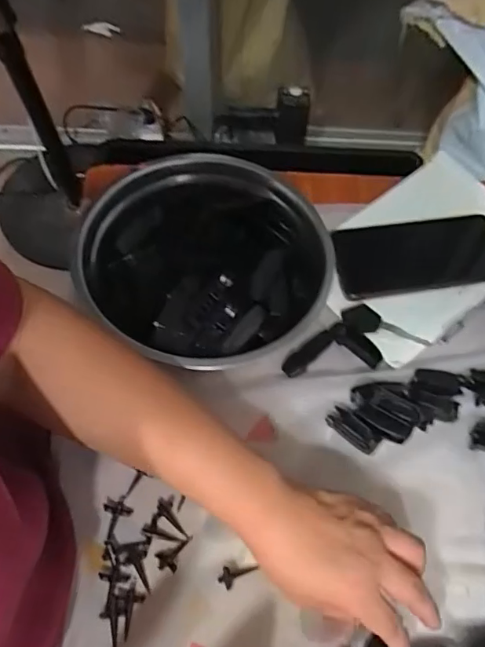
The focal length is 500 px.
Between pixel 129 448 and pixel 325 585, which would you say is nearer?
pixel 325 585

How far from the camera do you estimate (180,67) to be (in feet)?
4.59

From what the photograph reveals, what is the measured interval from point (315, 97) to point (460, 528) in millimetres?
1238

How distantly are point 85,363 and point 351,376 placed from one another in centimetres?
21.7

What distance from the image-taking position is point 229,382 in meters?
0.42

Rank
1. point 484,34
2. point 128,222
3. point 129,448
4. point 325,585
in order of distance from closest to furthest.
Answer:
point 325,585
point 129,448
point 128,222
point 484,34

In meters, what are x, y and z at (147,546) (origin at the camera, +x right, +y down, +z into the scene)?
(-0.070, 0.166, 0.354)

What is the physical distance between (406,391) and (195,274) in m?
0.20

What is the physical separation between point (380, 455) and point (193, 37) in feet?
4.09

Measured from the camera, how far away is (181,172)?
1.514 ft

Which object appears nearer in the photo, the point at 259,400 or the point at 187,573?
the point at 187,573

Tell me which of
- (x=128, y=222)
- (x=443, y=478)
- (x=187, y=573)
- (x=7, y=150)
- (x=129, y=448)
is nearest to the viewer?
(x=129, y=448)

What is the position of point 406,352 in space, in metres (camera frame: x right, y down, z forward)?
(0.146, 0.027, 0.434)

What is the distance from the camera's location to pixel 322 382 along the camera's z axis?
41.5 centimetres

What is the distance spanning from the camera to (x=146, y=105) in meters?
1.31

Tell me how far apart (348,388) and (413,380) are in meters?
0.06

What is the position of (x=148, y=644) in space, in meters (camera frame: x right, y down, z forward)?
(-0.066, 0.223, 0.322)

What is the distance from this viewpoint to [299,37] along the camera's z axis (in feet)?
4.19

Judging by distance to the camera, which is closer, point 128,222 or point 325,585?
point 325,585

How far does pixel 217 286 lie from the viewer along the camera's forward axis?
0.41 metres

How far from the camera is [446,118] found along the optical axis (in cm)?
110.4

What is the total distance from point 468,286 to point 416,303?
0.06 m

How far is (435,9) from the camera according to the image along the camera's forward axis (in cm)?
97.1
